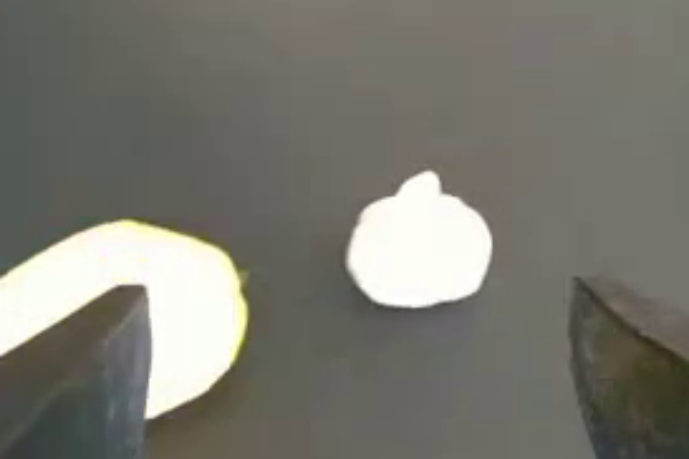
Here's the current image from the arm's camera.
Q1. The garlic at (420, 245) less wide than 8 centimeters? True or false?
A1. true

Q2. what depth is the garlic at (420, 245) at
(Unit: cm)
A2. 22.6 centimeters

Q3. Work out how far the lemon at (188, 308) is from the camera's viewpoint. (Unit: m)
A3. 0.191 meters

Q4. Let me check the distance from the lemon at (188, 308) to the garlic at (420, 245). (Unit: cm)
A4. 7.1 centimeters

